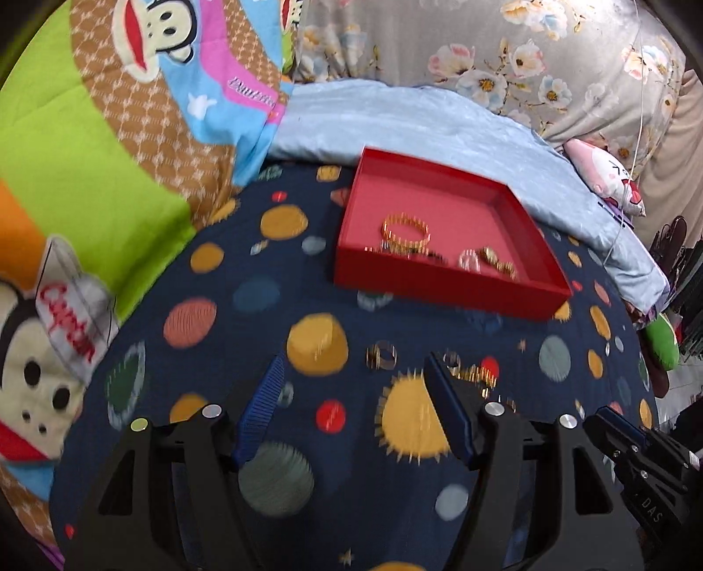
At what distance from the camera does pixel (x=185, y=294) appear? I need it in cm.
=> Somewhere near 21.1 cm.
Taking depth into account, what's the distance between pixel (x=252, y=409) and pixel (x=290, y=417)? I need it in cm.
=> I get 9.3 cm.
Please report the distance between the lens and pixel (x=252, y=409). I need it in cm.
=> Maybe 7.9 cm.
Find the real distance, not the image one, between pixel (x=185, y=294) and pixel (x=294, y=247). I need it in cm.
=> That's roughly 11.7 cm.
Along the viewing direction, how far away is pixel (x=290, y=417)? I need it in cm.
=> 15.9 cm from the camera.
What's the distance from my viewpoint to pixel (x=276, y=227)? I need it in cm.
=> It's 28.6 cm away.
